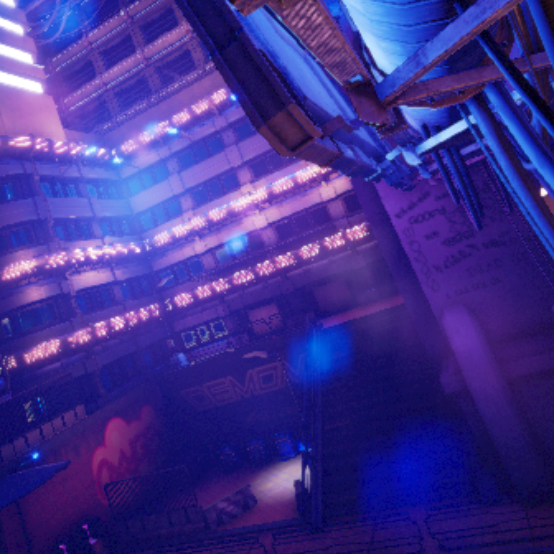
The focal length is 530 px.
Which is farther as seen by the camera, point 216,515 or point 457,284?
point 216,515

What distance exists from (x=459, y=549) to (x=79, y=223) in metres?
26.1

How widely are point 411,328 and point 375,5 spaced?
86.9ft

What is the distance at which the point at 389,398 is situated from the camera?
26403mm

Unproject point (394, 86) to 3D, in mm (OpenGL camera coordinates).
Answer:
(872, 1451, -3975)

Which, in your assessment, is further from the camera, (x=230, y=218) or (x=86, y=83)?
(x=86, y=83)

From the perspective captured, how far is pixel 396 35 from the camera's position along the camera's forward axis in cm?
427

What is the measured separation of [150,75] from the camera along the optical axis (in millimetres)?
45865

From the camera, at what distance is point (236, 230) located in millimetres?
37336

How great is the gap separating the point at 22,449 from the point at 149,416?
10011 millimetres

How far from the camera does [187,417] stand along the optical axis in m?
35.3

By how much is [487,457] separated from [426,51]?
20286 millimetres

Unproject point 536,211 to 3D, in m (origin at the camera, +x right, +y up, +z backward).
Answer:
(2.72, 0.77, -6.19)

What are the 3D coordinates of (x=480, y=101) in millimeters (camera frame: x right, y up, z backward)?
(2415, 2168, -6583)

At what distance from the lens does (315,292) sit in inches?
1454

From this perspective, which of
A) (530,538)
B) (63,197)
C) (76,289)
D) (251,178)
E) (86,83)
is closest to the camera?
(530,538)

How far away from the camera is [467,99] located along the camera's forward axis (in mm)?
6488

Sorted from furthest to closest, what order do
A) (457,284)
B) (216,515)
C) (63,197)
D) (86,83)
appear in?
1. (86,83)
2. (63,197)
3. (216,515)
4. (457,284)

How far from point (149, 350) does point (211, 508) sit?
1387cm

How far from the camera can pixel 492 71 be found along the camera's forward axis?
197 inches

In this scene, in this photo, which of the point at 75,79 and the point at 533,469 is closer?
the point at 533,469

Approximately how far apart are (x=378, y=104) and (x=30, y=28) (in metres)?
56.9

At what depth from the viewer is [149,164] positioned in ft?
127
